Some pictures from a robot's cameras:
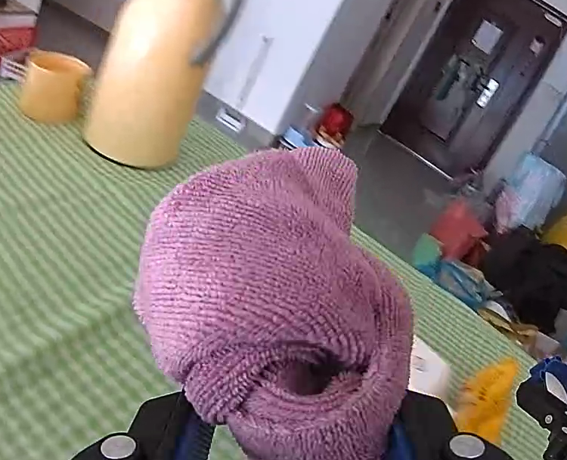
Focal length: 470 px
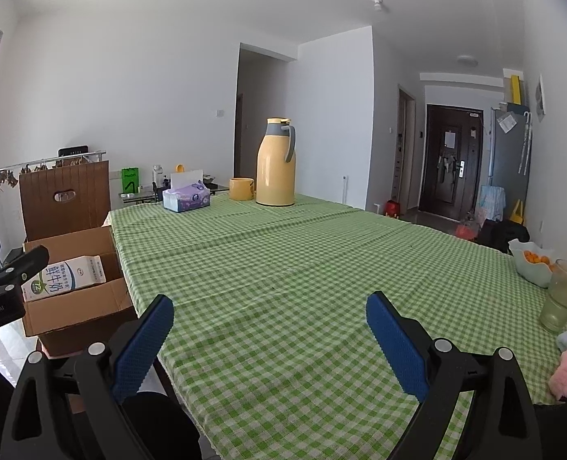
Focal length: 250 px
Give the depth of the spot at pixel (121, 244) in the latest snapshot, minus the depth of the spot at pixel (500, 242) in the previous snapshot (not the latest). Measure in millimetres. -1533 millimeters
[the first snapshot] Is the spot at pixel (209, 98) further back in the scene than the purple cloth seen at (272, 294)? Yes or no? Yes
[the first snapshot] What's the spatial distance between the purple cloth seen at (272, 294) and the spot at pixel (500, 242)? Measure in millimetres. 2164 millimeters
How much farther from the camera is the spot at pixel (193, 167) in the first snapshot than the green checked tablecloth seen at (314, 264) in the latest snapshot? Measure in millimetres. 225 millimeters
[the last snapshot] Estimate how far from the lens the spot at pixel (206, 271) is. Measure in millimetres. 396 millimeters
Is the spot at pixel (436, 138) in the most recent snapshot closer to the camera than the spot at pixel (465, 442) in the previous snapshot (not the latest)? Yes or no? No
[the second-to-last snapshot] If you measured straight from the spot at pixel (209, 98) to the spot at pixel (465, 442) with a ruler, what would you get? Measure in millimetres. 3290 millimeters
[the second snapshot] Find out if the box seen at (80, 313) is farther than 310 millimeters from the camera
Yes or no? Yes
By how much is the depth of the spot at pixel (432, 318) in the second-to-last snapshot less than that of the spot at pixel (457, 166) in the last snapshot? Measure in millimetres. 3190 millimeters
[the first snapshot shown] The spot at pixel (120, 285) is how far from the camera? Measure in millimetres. 419 millimeters
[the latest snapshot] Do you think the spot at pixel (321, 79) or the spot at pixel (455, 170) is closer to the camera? The spot at pixel (321, 79)
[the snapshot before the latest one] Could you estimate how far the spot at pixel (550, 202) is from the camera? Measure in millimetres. 2405 millimeters
